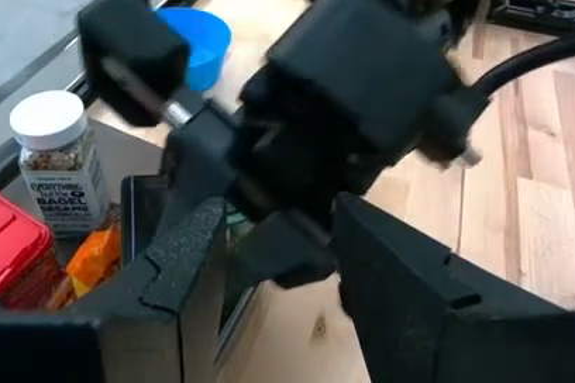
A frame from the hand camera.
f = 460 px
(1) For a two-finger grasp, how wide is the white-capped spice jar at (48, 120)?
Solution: About 4.8 centimetres.
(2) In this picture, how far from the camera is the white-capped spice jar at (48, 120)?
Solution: About 28.3 centimetres.
